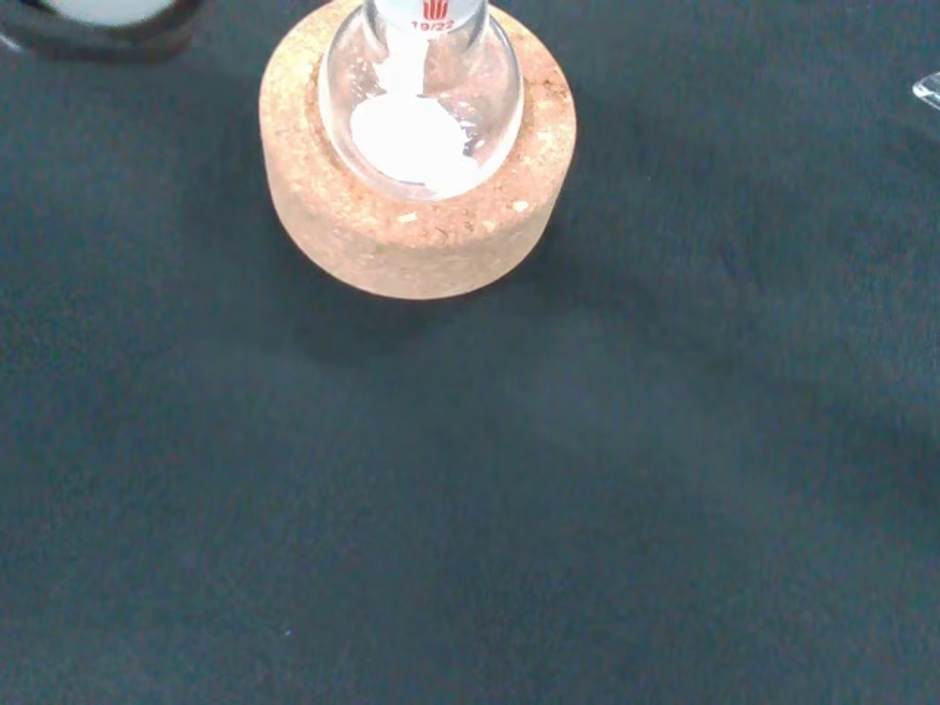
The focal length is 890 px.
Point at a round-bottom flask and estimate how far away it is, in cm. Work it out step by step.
Pixel: (419, 74)
Endpoints: (319, 99), (522, 99)
Apparent size = 522 - 319 = 203 px
Physical size ≈ 4.9 cm
Distance = focal length * physical size / apparent size = 890 * 4.9 / 203 = 21.5 cm
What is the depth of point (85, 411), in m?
0.21
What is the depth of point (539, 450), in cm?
22.3
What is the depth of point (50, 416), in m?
0.21
